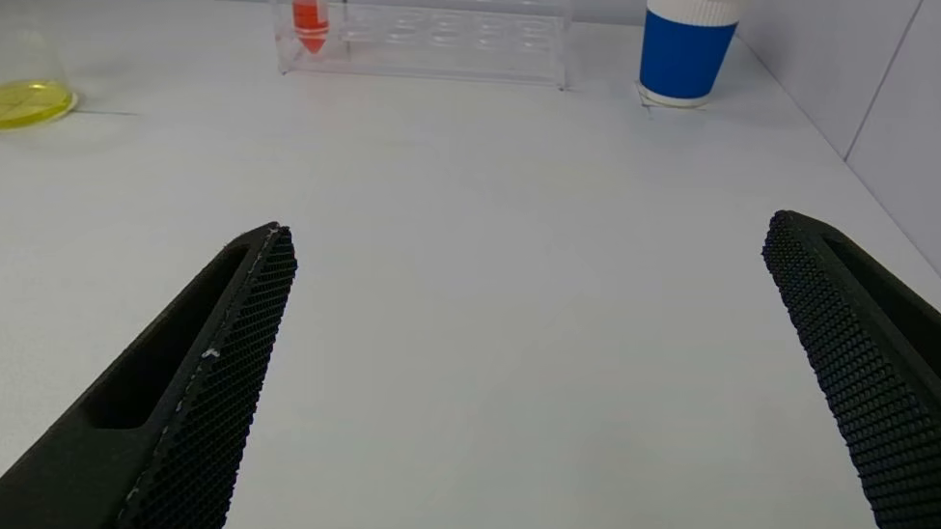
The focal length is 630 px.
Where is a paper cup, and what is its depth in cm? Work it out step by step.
Pixel: (693, 16)
Edges: (644, 33), (729, 41)
Apparent size = sqrt((729 - 644)^2 + (41 - 33)^2) = 85 px
True size: about 6.2 cm
Distance = focal length * true size / apparent size = 630 * 6.2 / 85 = 46.0 cm
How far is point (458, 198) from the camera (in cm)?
38.3
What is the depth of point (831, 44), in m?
0.47
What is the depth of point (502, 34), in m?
0.56
